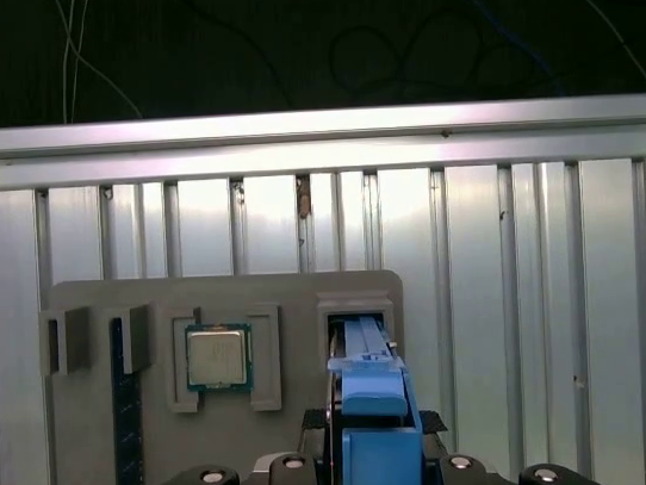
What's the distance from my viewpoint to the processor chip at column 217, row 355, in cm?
26.2 centimeters.
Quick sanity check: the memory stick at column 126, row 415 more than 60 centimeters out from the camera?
No.
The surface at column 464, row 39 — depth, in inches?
42.8 inches.
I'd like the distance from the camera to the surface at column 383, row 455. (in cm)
12.2 centimeters.
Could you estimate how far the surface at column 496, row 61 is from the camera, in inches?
42.7 inches.
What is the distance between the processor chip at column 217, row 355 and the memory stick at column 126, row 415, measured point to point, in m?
0.060 meters.
